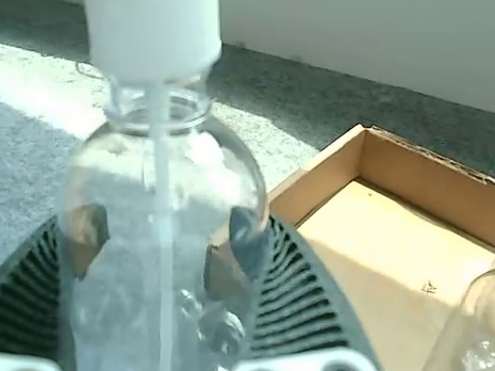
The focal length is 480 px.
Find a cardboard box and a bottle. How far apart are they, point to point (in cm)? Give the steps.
Cardboard box: at (405, 224), depth ~ 30.1 cm
Bottle: at (164, 216), depth ~ 9.1 cm
Gap in the image plane ~ 14.8 cm
Depth gap = 30.1 - 9.1 = 21.0 cm
Straight-line distance = sqrt(gap in the image plane**2 + depth gap**2) = sqrt(14.8**2 + 21.0**2) = 25.7 cm
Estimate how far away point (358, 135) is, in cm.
31.7
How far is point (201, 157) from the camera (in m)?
0.092
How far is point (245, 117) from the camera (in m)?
0.404
